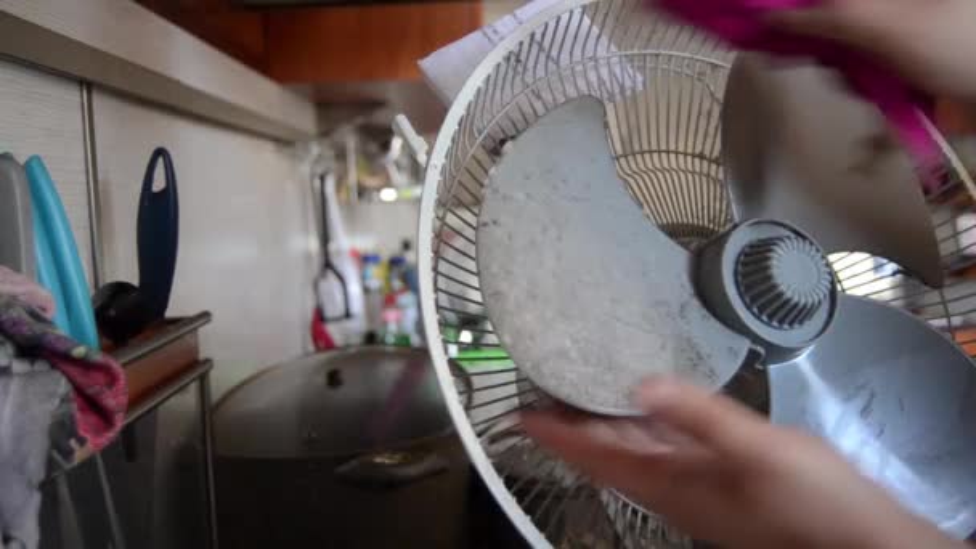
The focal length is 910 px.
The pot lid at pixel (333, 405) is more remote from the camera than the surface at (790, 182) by 31.4 centimetres.
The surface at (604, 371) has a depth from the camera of 65.7 centimetres.
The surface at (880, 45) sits 58.6 centimetres from the camera.
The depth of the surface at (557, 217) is 66.6 centimetres.
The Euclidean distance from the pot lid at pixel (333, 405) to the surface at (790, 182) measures 58.4 centimetres.
